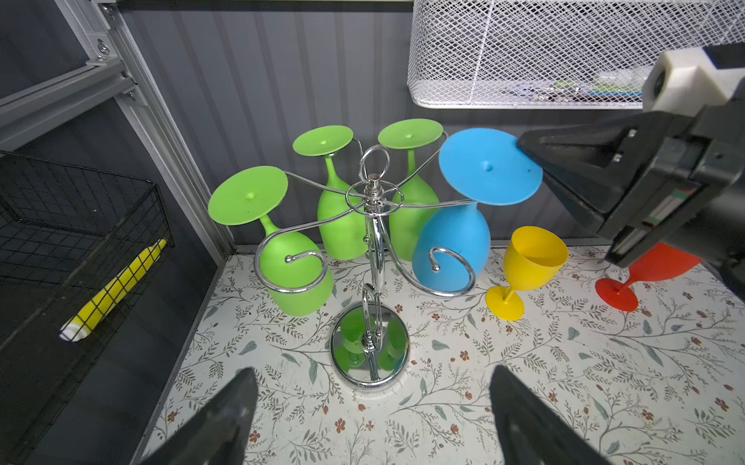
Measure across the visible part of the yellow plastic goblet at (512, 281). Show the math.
Actual size ≈ 18.5 cm
Edge pixels: (490, 309), (551, 232)
Size in pixels = √((551 - 490)² + (309 - 232)²) = 98 px
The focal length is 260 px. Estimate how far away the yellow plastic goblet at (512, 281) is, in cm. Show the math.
Depth = focal length · actual size / size in pixels = 260 · 18.5 / 98 = 49.1 cm
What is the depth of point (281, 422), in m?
0.403
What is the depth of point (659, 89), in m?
0.194
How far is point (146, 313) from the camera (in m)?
0.443
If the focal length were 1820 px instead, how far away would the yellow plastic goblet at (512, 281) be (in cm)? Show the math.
Depth = focal length · actual size / size in pixels = 1820 · 18.5 / 98 = 343.6 cm
